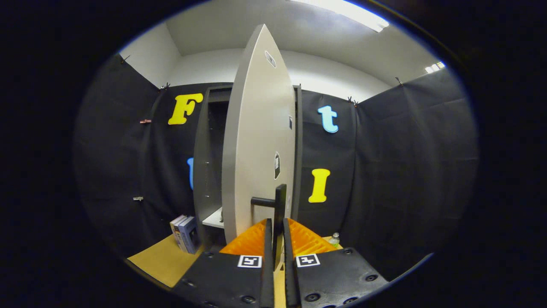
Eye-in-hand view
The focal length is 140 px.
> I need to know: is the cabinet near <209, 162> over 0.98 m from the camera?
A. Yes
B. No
B
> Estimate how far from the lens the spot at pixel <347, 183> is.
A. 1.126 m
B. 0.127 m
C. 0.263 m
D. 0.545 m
A
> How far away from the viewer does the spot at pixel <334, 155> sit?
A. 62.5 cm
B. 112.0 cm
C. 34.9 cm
B
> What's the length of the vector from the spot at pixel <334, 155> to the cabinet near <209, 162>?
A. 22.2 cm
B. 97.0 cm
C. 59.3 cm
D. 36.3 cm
B
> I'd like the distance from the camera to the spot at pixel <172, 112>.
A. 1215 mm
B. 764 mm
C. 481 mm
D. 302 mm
B
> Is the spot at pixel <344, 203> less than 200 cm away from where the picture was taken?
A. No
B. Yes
B
